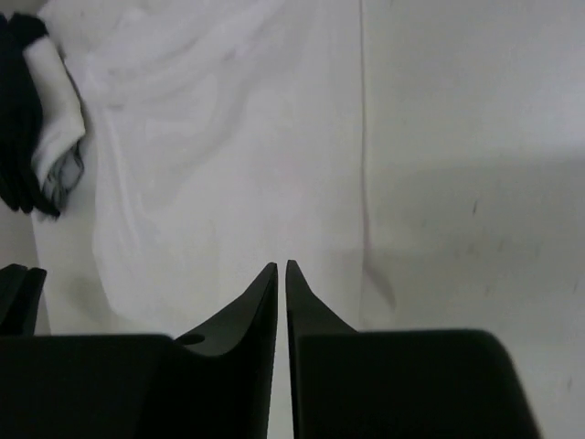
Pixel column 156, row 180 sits 337 mm from the camera.
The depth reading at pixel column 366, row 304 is 213 mm.
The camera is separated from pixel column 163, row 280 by 355 mm.
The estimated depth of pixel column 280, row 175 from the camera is 241 mm.
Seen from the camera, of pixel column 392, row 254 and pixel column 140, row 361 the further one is pixel column 392, row 254.
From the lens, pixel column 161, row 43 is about 303 mm away.
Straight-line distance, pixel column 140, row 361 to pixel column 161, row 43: 332 mm.
